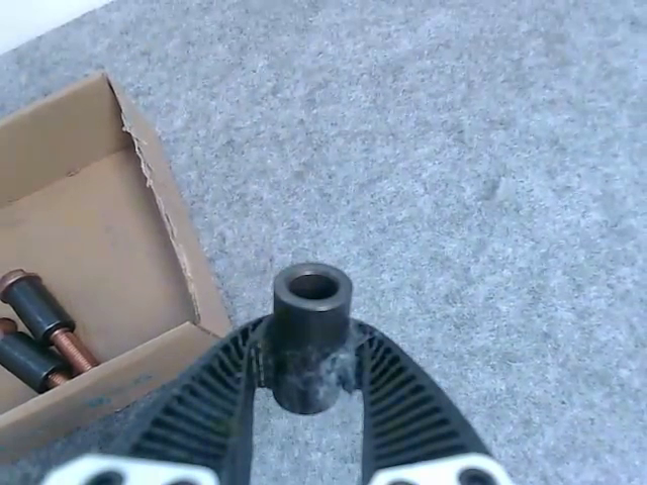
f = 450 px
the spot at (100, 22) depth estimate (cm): 33
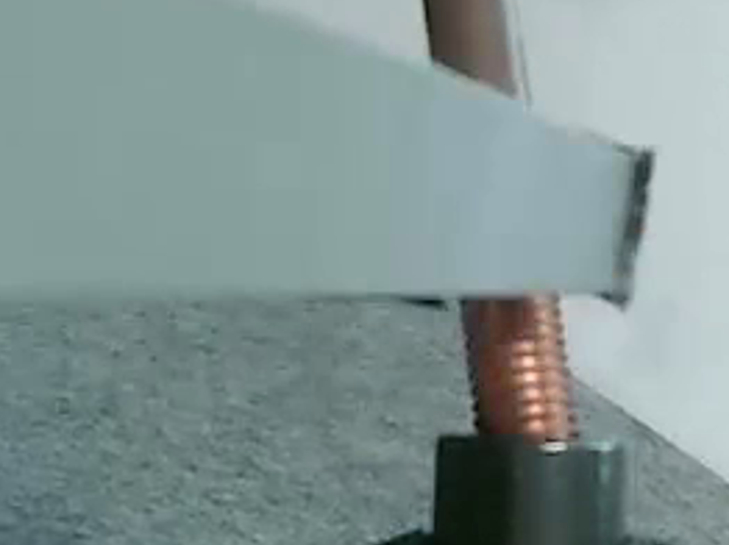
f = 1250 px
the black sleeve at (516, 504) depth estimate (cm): 11
